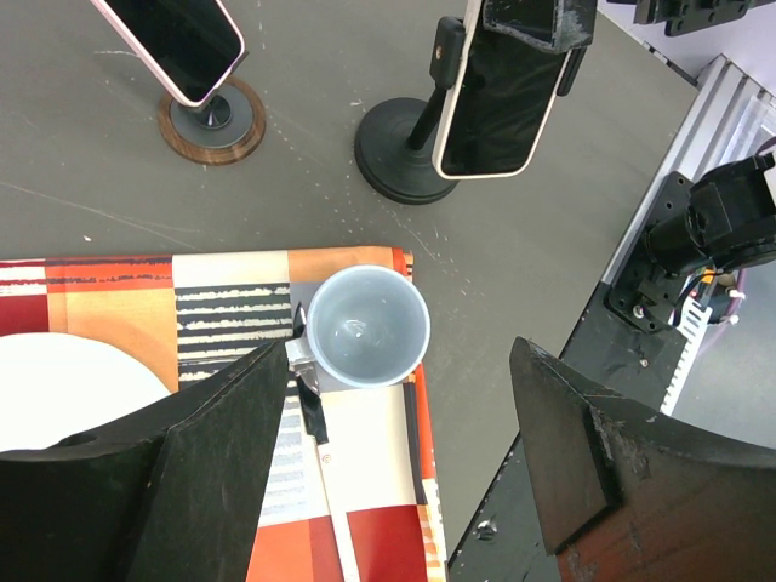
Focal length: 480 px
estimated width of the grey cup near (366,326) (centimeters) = 9
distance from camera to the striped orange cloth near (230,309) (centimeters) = 40
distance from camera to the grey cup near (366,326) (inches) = 16
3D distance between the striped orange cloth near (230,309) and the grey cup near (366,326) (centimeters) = 11
